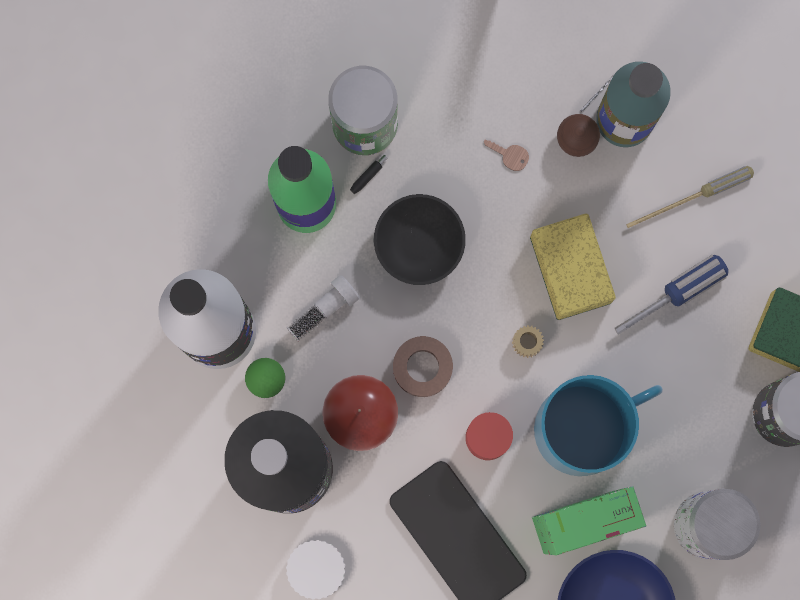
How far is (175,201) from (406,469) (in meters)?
0.354

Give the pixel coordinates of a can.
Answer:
(363,110)

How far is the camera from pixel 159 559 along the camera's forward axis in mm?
2062

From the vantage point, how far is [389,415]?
6.632 ft

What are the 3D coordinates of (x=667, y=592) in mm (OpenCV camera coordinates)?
(260, 284, 2038)

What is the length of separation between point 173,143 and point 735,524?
0.672 metres

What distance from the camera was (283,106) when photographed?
83.22 inches

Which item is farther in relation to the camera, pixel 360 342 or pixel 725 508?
pixel 360 342

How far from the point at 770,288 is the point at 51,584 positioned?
0.770m

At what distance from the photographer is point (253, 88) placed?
211.6cm

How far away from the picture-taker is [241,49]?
2.121 m

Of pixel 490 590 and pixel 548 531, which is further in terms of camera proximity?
pixel 490 590

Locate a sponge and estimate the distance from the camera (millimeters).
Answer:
(572, 266), 2054 millimeters

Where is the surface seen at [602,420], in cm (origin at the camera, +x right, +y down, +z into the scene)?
(20.0, 11.9, 207.4)

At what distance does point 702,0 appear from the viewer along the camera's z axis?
6.975 feet

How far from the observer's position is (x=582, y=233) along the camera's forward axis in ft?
6.752

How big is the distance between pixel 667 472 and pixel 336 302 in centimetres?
36.8

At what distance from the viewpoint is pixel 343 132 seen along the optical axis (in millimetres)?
2016
